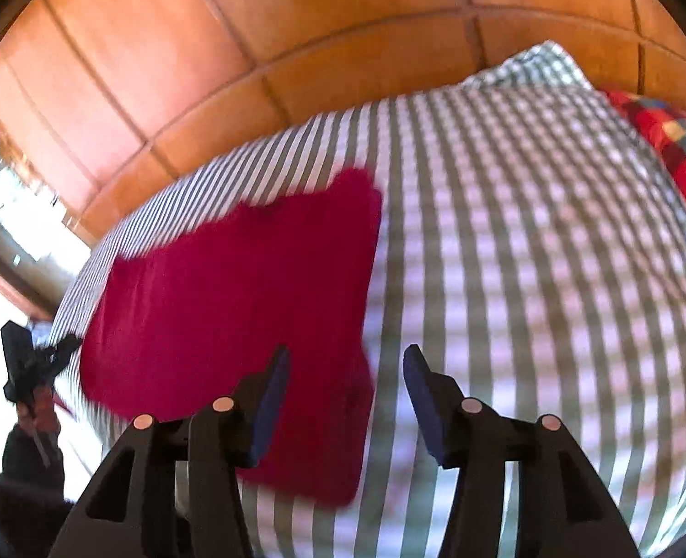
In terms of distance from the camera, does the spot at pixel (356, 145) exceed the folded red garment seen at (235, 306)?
Yes

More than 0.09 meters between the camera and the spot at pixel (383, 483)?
Yes

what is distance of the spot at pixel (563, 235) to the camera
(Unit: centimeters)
17.5

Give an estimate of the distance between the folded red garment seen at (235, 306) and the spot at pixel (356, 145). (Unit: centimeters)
25.1

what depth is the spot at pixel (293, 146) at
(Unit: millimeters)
409

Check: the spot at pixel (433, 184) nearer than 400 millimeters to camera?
Yes

